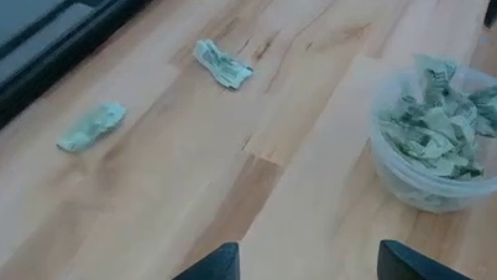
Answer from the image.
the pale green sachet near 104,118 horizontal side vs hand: Left
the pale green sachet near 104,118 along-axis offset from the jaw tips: 0.222 meters
